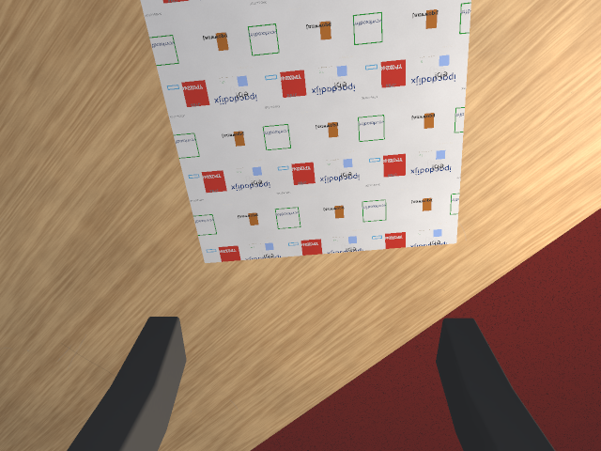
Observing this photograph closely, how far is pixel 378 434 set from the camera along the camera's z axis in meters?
1.614

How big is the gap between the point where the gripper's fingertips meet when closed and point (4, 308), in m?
0.448

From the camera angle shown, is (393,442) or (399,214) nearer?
(399,214)

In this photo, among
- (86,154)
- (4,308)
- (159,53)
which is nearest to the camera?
(159,53)

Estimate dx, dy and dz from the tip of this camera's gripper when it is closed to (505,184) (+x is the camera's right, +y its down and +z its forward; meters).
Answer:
(0.155, -0.056, 0.283)

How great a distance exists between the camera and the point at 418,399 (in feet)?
5.017

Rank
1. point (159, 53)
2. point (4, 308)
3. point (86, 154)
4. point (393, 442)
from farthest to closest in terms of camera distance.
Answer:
point (393, 442) → point (4, 308) → point (86, 154) → point (159, 53)

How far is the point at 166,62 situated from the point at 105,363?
30.3cm

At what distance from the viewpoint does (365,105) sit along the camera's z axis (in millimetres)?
365

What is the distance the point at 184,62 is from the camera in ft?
1.153

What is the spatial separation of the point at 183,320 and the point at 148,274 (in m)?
0.057

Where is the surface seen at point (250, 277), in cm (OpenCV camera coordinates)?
(-4.3, 4.5, 44.6)

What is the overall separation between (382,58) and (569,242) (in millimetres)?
1076

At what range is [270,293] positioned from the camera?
0.454m

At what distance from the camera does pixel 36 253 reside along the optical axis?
43.5 centimetres

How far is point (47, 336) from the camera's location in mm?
485

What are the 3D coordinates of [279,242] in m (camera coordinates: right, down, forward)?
(-0.017, 0.014, 0.426)

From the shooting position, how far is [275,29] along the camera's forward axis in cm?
34.0

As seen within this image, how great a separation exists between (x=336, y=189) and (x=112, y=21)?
0.637 feet

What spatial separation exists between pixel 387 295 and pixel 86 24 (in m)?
0.311

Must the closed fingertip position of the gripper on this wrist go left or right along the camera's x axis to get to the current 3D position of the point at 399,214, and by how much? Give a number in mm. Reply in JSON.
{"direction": "right", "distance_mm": 76}

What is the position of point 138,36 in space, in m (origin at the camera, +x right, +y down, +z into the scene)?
(-0.107, -0.125, 0.343)

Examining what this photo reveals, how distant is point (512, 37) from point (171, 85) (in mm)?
231

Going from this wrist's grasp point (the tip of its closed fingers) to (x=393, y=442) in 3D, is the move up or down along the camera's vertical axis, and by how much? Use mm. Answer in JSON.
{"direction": "down", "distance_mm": 657}

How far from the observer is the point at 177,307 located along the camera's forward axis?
46.4 cm

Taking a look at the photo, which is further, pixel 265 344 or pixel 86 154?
pixel 265 344
